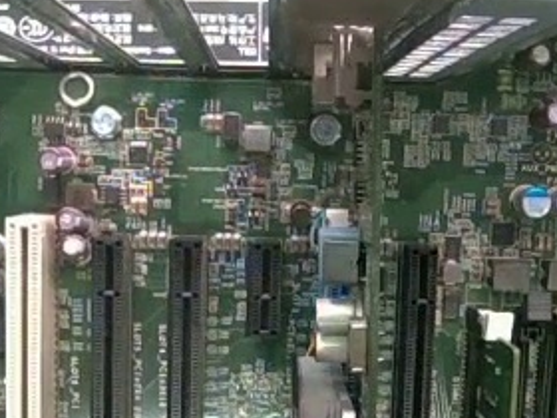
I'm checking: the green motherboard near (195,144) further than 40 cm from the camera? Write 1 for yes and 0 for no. 0
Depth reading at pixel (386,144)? ~21.2 cm
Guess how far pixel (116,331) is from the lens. ~21.2 cm
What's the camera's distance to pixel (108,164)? ~21.1 cm
